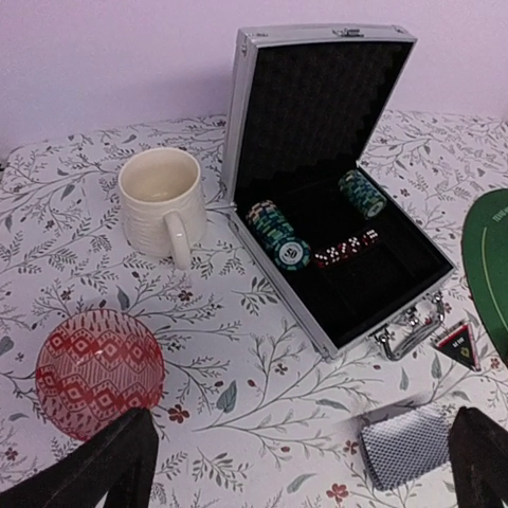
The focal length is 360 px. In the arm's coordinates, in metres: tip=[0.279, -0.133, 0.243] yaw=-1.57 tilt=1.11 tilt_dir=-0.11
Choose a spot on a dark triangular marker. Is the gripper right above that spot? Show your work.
Dark triangular marker: at (458, 346)
Spot straight below the gripper: (248, 468)
Error right in the image: about 0.235 m
Error up in the image: about 0.131 m
Image right, in the arm's axes = (cos(yaw), sin(yaw)) = (cos(-1.57), sin(-1.57)) = (0.001, -1.000)
Image up, in the arm's axes = (-sin(yaw), cos(yaw)) = (1.000, 0.001)
Move = error right * image right + error up * image up = 0.235 * (0.001, -1.000) + 0.131 * (1.000, 0.001) = (0.131, -0.235) m
Target = tip + move = (0.279, -0.133) + (0.131, -0.235) = (0.410, -0.368) m
Length of the move = sqrt(0.131^2 + (-0.235)^2) = 0.269 m
Lined up (within 0.02 m)? 0.269 >= 0.02, so no
